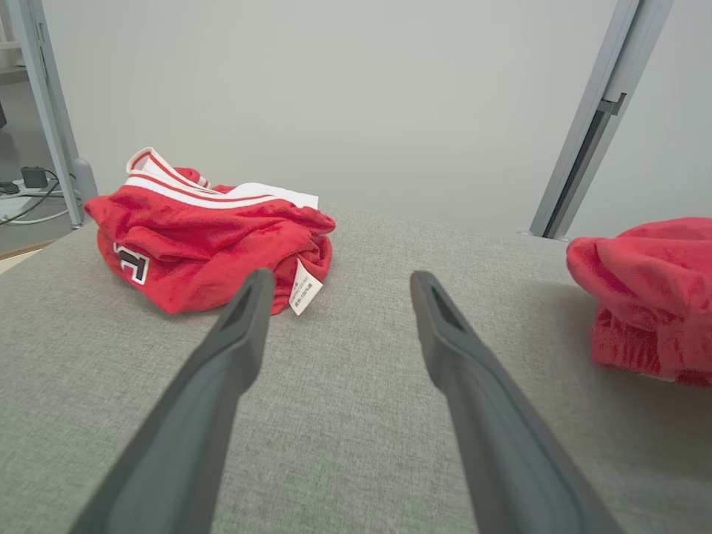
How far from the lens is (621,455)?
18.4 cm

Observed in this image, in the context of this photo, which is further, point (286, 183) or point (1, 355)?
point (286, 183)

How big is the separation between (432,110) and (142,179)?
50.7cm

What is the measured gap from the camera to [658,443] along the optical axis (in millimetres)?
191

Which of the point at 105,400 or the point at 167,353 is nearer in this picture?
the point at 105,400

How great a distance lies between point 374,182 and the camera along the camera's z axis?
2.286 feet

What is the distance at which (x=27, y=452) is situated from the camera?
0.541ft

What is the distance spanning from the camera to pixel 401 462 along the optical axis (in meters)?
0.174

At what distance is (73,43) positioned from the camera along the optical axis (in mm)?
651

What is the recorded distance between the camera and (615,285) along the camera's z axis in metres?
0.221

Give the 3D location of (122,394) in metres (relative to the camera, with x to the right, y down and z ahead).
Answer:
(-0.126, 0.069, 0.193)

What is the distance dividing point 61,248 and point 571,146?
0.720 m

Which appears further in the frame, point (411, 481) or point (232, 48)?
point (232, 48)

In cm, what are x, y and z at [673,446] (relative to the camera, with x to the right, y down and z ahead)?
(17.1, 9.7, 19.0)

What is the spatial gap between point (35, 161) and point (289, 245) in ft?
5.246

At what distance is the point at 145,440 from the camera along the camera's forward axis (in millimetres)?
58

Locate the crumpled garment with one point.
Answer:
(207, 238)

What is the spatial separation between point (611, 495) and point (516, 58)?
0.595 metres
